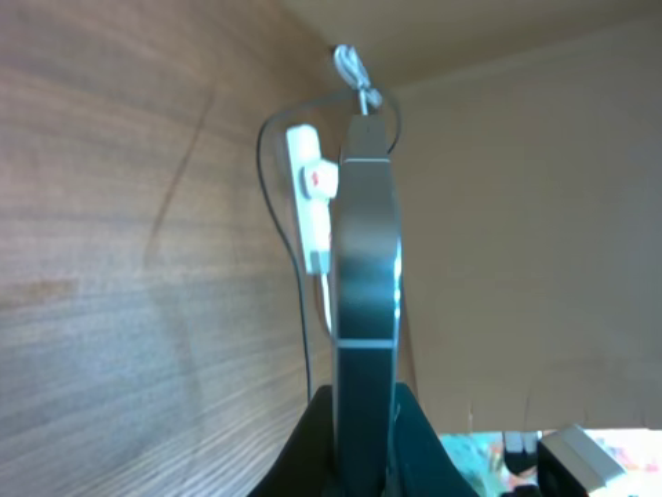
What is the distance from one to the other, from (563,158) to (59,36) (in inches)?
33.12

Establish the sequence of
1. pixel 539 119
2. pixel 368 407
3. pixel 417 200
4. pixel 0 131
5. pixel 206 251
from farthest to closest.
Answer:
pixel 417 200
pixel 539 119
pixel 206 251
pixel 0 131
pixel 368 407

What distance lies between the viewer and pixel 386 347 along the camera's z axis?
0.061 meters

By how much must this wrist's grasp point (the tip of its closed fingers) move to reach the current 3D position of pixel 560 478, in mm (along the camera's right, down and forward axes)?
(108, 80, 117)

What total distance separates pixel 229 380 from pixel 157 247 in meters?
0.150

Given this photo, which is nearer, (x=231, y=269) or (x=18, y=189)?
(x=18, y=189)

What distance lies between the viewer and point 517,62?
88.8 cm

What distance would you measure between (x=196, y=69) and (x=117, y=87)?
11.2 cm

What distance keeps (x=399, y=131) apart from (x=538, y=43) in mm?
329

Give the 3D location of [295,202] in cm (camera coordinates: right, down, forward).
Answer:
(-4.7, -6.3, 61.9)

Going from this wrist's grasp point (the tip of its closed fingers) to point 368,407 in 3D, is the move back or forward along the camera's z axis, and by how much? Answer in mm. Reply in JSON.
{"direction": "back", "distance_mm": 31}

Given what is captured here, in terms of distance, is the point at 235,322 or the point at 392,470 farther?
the point at 235,322

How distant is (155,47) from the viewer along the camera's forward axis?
42.6cm

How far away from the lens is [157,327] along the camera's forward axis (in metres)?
0.382

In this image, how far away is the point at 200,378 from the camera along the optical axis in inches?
16.39

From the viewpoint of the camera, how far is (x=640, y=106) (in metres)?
0.802

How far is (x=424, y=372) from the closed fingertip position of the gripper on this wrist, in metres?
0.948

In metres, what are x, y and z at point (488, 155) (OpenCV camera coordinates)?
(0.332, -0.196, 0.917)

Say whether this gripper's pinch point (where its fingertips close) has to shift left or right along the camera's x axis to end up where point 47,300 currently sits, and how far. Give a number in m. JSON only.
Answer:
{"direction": "left", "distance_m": 0.192}

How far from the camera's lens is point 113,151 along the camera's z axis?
0.370 meters

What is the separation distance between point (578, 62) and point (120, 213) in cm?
87.7

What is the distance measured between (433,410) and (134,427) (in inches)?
30.41

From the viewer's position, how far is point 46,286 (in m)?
0.307

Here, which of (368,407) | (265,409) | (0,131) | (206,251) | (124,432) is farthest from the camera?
(265,409)

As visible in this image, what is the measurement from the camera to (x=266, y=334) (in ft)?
1.697

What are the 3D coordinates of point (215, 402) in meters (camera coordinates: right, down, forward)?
(-0.108, 0.145, 0.428)
